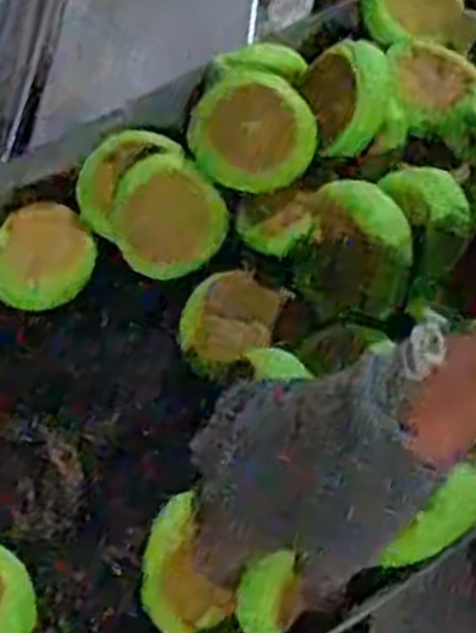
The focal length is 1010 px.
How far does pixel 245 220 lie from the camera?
26.85 inches

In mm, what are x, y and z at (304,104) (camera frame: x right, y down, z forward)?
(44, -142, 662)

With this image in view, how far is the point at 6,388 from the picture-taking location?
68.0cm

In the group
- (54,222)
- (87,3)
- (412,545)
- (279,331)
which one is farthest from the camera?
(87,3)

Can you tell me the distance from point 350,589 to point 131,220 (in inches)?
11.55

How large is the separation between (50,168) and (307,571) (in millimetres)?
366

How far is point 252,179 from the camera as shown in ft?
2.229

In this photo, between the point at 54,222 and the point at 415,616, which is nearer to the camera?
the point at 415,616

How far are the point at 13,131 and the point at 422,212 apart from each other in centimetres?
33.3

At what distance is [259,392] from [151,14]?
0.477 metres

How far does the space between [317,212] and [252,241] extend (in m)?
0.067

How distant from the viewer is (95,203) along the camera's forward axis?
69.2 cm

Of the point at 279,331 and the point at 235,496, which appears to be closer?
the point at 235,496

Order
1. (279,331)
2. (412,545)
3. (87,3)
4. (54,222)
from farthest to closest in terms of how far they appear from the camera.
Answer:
(87,3) → (54,222) → (279,331) → (412,545)

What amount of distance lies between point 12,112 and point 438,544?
456mm

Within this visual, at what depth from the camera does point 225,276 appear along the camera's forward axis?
2.191ft

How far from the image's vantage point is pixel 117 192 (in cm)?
68.8

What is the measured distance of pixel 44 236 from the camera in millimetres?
700

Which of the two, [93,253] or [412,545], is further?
[93,253]

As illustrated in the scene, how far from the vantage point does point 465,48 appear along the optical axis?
2.377ft

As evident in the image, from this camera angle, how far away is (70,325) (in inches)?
27.30

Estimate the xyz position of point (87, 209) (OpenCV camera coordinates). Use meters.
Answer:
(-0.102, -0.074, 0.696)

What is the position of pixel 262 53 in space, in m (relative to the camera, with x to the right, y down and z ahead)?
(0.017, -0.189, 0.713)
